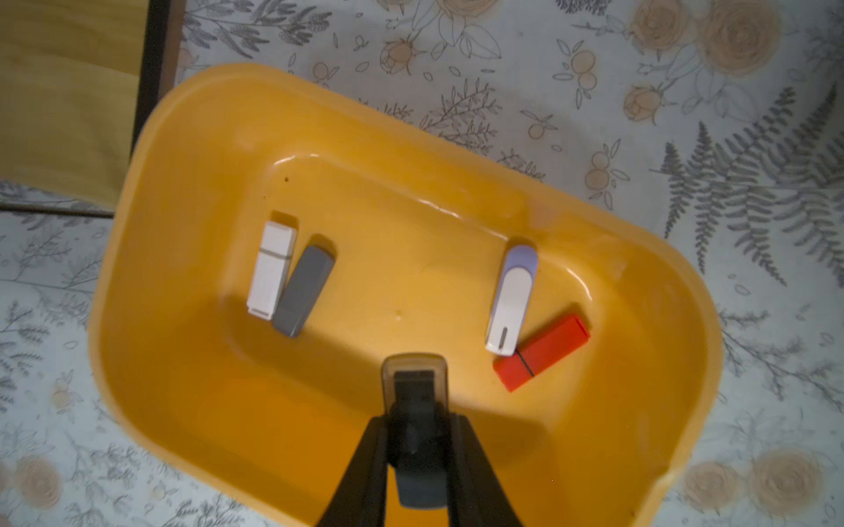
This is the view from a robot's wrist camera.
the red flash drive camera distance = 171 mm
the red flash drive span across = 18 mm
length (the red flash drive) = 55 mm
